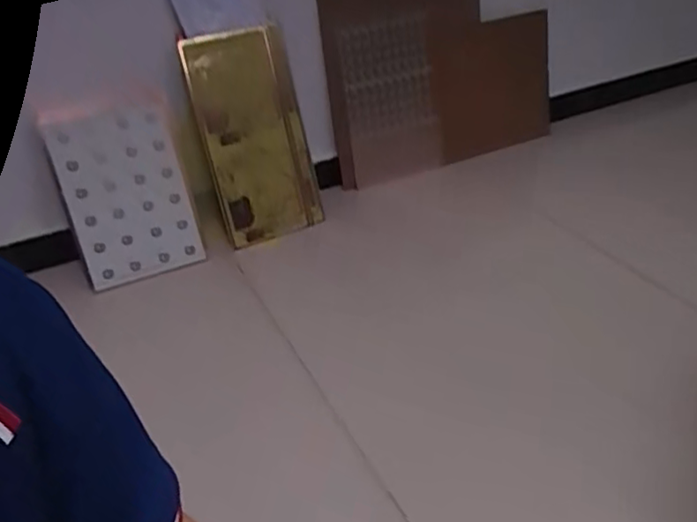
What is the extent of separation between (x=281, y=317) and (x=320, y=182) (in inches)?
19.86

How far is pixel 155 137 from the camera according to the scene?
1.566 meters

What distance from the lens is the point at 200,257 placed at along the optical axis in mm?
1609

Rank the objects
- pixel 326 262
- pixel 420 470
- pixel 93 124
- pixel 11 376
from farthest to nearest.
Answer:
pixel 326 262, pixel 93 124, pixel 420 470, pixel 11 376

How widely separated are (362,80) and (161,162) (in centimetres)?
61.2

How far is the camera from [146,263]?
156.5 centimetres

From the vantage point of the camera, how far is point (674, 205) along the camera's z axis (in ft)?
4.353

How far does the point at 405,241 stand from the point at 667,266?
0.646 m

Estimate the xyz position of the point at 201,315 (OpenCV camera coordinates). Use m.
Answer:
(-0.342, 0.126, 1.508)

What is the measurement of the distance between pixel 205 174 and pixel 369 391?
26.72 inches

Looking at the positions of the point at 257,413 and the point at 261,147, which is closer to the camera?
the point at 257,413

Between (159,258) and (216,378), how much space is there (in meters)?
0.339

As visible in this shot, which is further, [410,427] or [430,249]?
[430,249]

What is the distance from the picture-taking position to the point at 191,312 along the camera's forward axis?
4.969 ft

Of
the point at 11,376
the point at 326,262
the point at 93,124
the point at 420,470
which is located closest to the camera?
the point at 11,376

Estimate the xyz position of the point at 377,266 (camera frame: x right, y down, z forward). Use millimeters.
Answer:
(75, 15, 1685)

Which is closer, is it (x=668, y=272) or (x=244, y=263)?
(x=668, y=272)

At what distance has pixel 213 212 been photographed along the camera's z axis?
5.361ft

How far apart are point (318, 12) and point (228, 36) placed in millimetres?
307

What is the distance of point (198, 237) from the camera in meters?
1.610

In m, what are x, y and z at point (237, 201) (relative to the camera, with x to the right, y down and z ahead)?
(-0.280, -0.150, 1.636)

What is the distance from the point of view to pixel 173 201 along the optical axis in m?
1.585

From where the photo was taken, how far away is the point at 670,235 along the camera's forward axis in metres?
1.353
